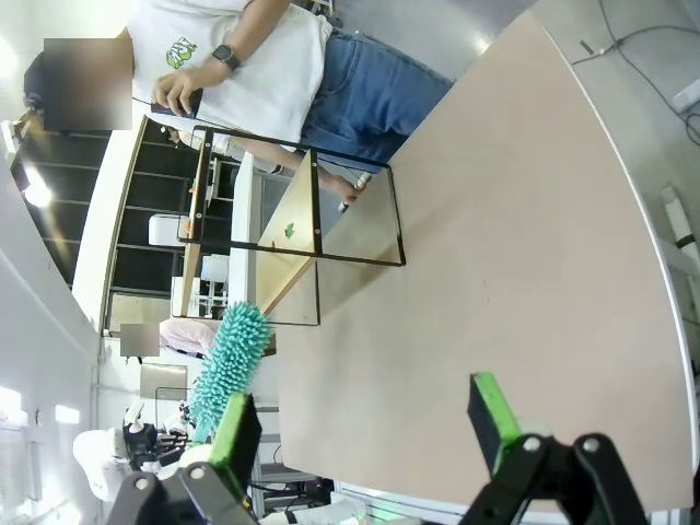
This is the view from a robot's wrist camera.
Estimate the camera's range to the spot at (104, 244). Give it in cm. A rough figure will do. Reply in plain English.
Looks like 536 cm.
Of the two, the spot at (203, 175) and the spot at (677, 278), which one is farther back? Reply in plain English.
The spot at (677, 278) is deeper.
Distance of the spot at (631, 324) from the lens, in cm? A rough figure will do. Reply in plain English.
About 29 cm from the camera.
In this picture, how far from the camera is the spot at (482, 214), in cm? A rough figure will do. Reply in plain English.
Roughly 49 cm from the viewpoint.
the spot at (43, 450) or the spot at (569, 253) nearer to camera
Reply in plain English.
The spot at (569, 253) is closer to the camera.
